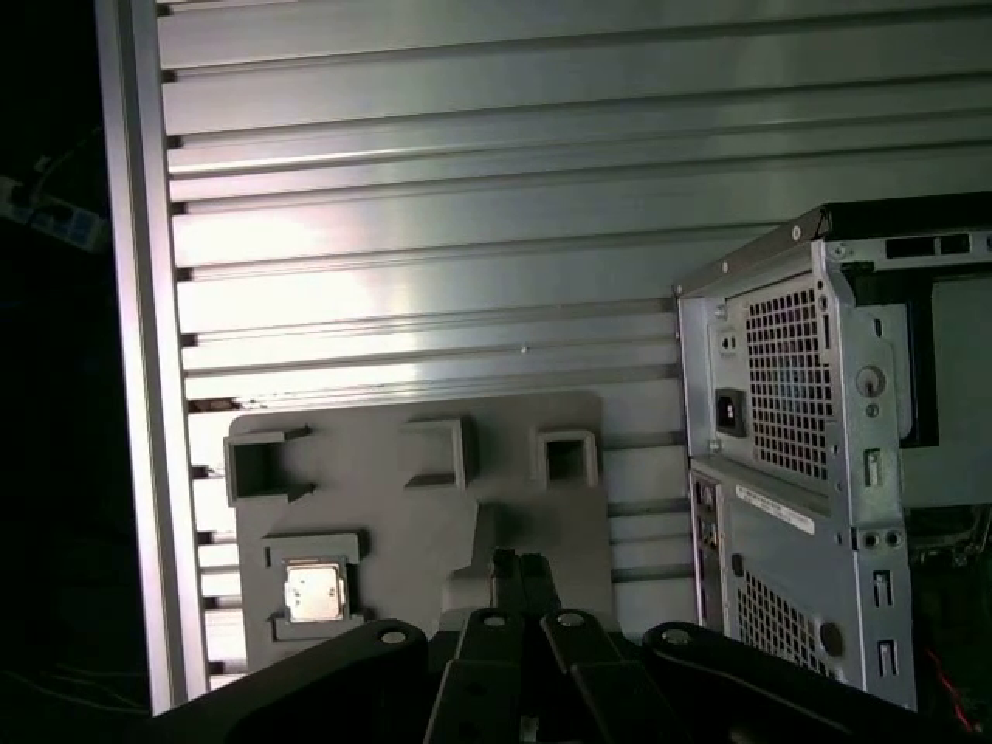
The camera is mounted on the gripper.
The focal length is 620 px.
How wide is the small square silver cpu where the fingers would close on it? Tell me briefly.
About 34 mm across.
